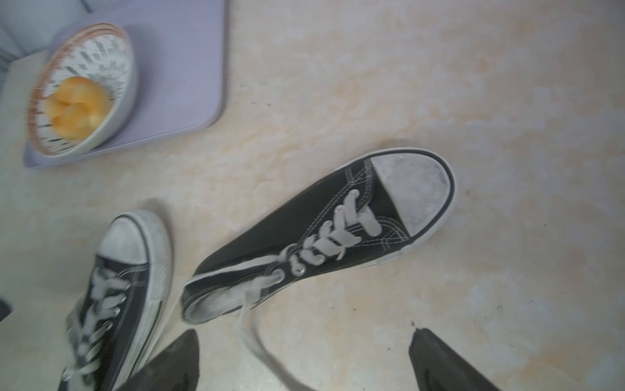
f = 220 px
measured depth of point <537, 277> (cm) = 17
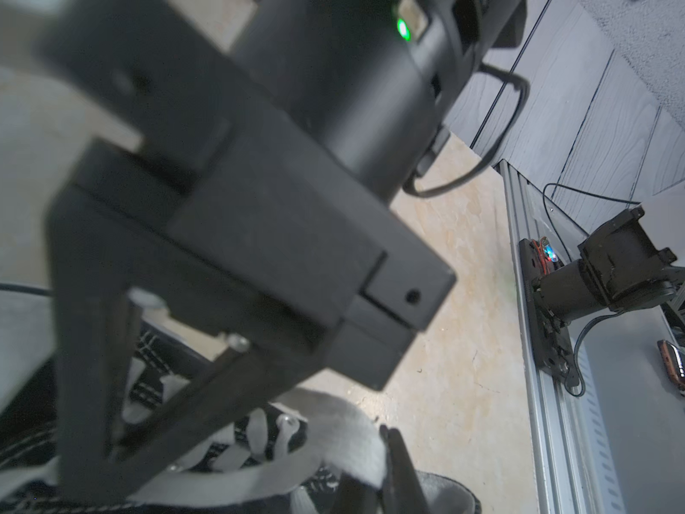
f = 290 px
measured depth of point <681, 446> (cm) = 37
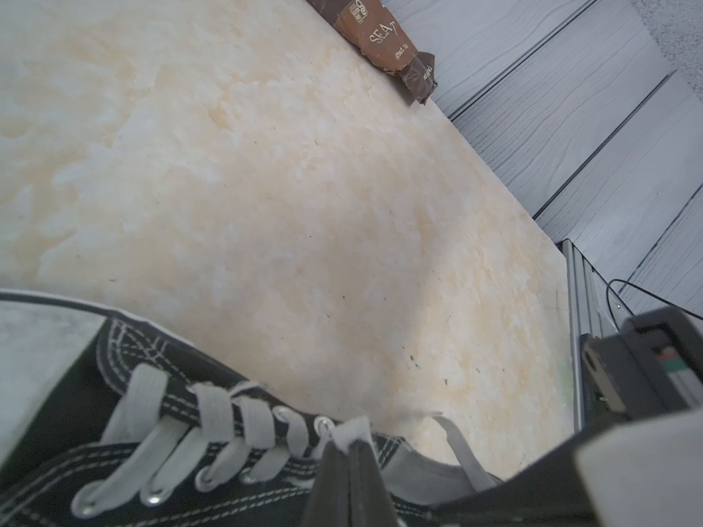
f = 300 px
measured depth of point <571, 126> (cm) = 48
